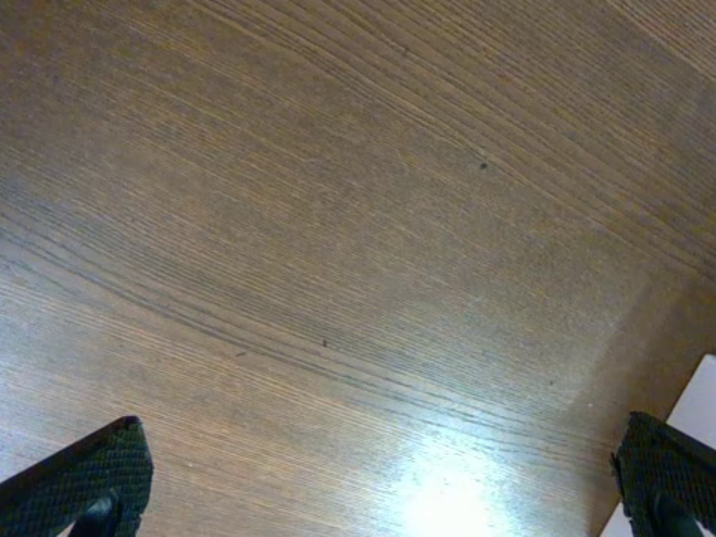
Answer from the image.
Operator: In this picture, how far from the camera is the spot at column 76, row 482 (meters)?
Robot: roughly 0.076 m
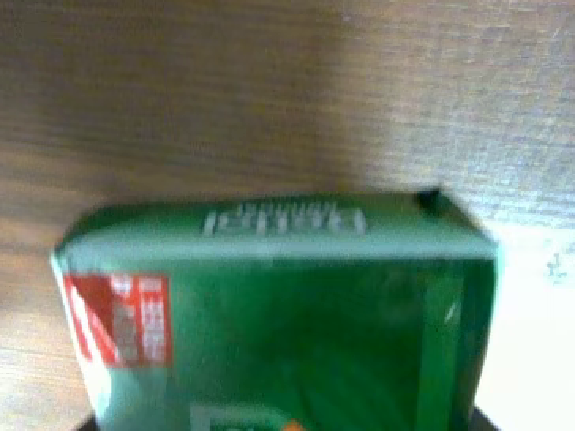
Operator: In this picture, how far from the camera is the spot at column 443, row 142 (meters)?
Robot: roughly 0.113 m
